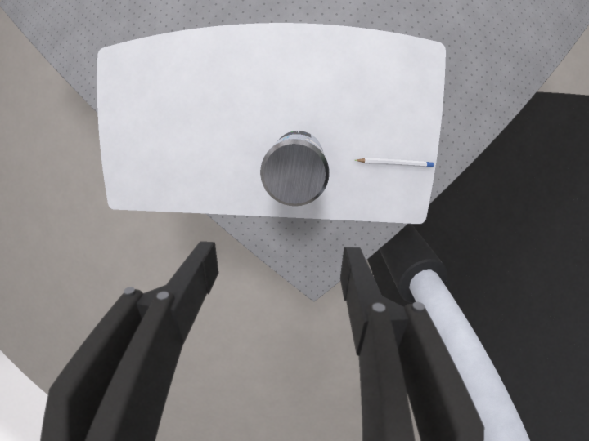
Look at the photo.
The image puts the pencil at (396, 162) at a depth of 14.3 inches.
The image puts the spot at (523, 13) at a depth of 10.1 inches.
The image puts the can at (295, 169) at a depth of 10.2 inches.
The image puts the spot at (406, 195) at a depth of 15.3 inches.
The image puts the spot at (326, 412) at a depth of 65.2 inches.
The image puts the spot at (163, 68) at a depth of 13.0 inches.
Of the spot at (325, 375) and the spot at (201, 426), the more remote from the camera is the spot at (201, 426).
